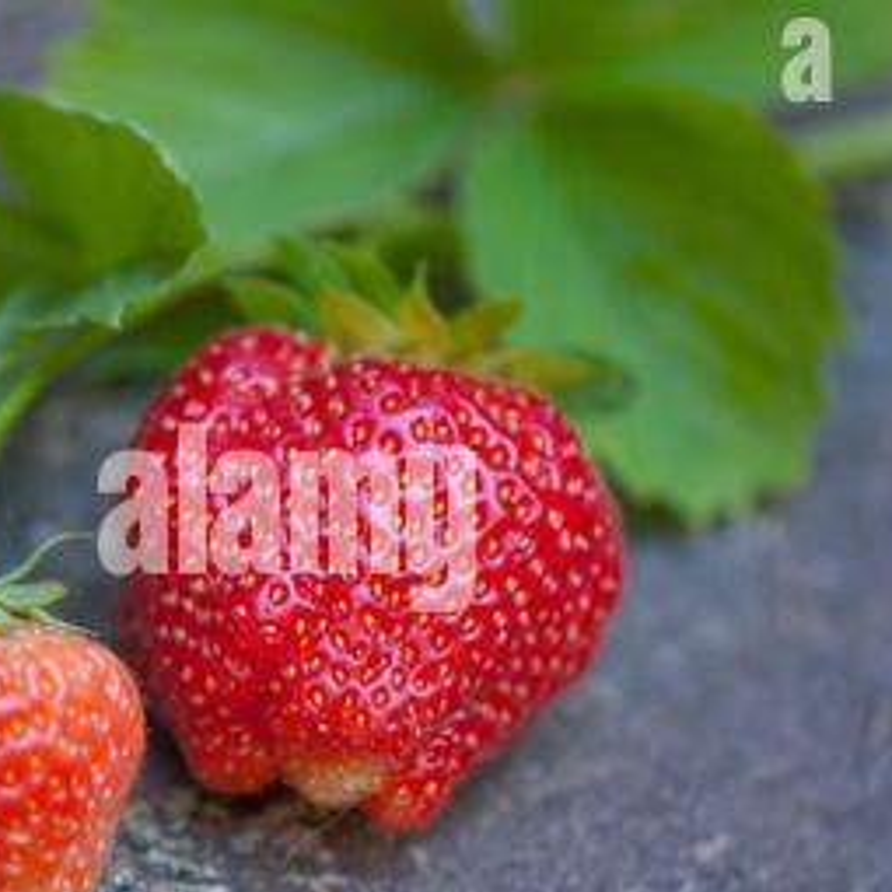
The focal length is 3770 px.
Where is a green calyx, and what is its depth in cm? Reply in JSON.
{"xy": [418, 323], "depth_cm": 30.0}
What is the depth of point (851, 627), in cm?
33.4
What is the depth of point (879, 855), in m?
0.304
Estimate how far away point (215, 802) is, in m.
0.302
